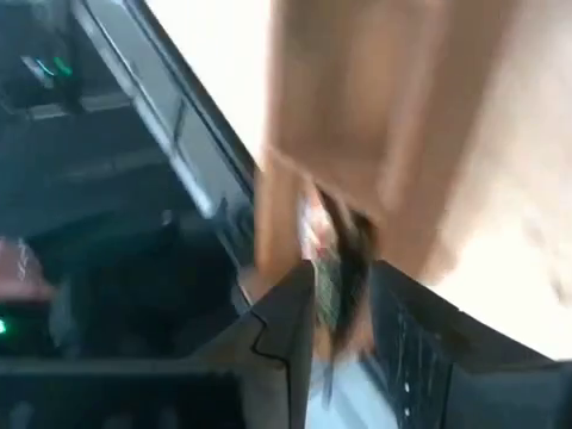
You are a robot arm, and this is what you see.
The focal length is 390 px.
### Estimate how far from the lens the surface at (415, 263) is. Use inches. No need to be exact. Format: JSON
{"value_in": 7}

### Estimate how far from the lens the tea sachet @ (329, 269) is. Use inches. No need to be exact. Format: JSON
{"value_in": 7}

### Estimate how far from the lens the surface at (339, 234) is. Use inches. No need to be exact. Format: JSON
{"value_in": 7}

